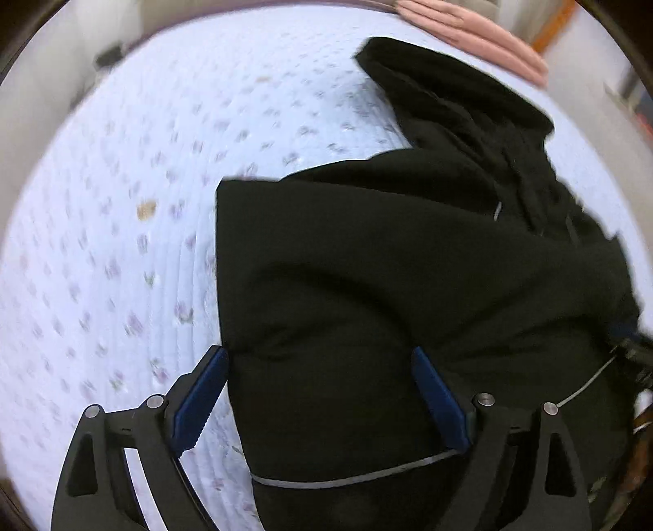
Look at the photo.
Q: distance from camera to point (168, 271)? I need it in centimetres. Number only.
A: 14.7
Q: distance from camera to point (208, 220)? I need it in centimetres. Number only.
A: 16.3
Q: distance from camera to point (362, 304)? I need it in centimetres. Number only.
A: 11.5
Q: distance from camera to point (467, 295)? I need it in centimetres. Number only.
A: 11.4
Q: distance from camera to point (358, 451)? I need it in centimetres. Number only.
A: 9.0
Q: distance from camera to point (496, 214)? I need it in centimetres. Number only.
A: 15.7
Q: Depth of point (430, 269) from the viewer? I need it in centimetres. Number only.
A: 11.5
